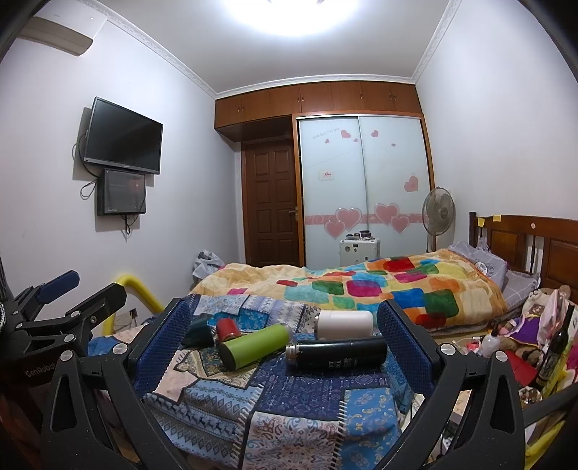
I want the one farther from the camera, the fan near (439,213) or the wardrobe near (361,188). the wardrobe
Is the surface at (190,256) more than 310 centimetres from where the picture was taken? No.
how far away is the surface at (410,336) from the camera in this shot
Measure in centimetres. Roughly 7.8 centimetres.
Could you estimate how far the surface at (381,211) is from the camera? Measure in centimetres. I'd say 218.1 centimetres.
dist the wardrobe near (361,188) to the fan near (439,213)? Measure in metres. Around 0.884 metres.
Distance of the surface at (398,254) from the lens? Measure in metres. The camera is 2.169 metres from the surface at (398,254).
